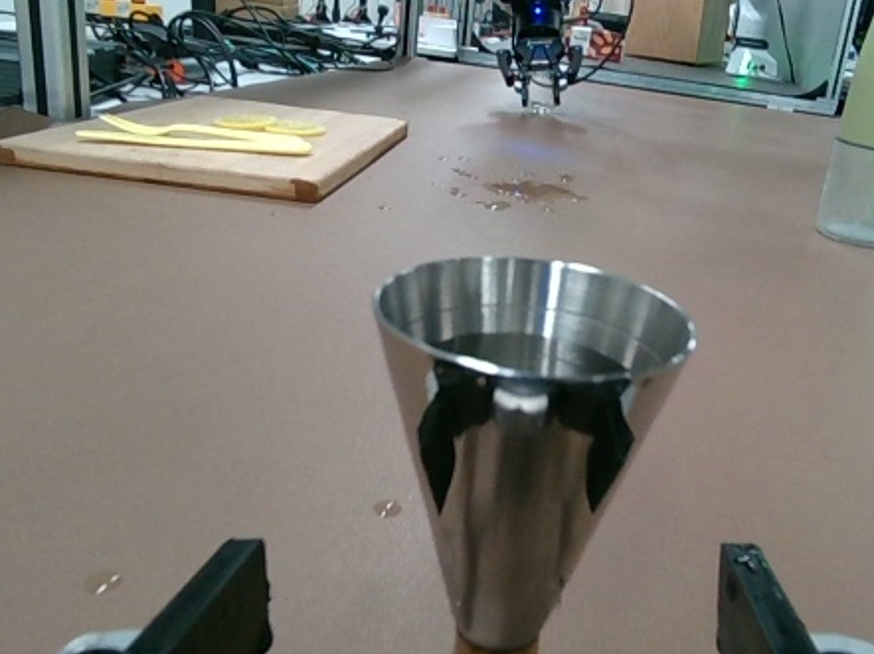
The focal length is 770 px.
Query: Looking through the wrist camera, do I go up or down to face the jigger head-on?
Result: up
